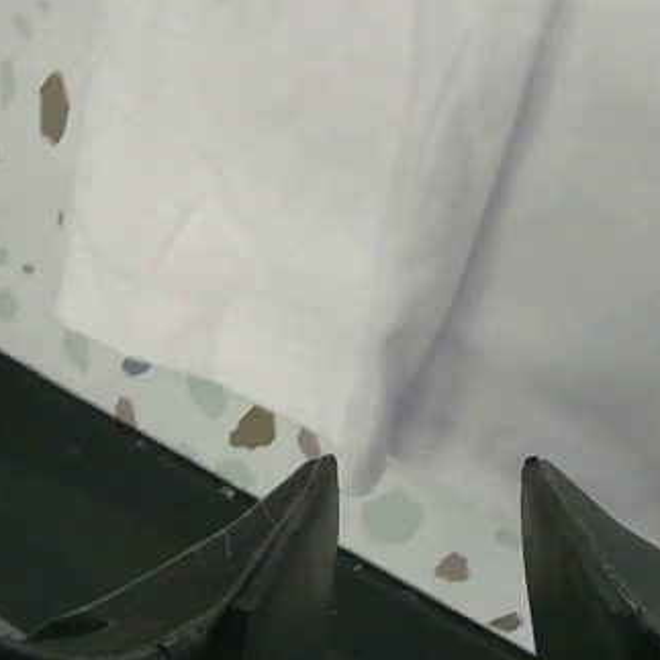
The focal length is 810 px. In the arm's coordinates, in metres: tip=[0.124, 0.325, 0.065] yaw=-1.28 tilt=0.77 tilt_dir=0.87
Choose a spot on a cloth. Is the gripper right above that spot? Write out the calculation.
Cloth: pixel (317, 50)
Going straight down, the gripper lands at: (537, 406)
Gap right in the image ≈ -0.058 m
Gap up in the image ≈ 0.084 m
Image right, in the arm's axes = (cos(yaw), sin(yaw)) = (cos(-1.28), sin(-1.28)) = (0.287, -0.958)
Image up, in the arm's axes = (-sin(yaw), cos(yaw)) = (0.958, 0.287)
Move = gap right × image right + gap up × image up = -0.058 × (0.287, -0.958) + 0.084 × (0.958, 0.287) = (0.064, 0.080) m
Goal = tip + move = (0.124, 0.325) + (0.064, 0.080) = (0.188, 0.405) m
Distance to move = √(0.064² + 0.080²) = 0.102 m
Lined up (within 0.02 m)? 0.102 ≥ 0.02, so no
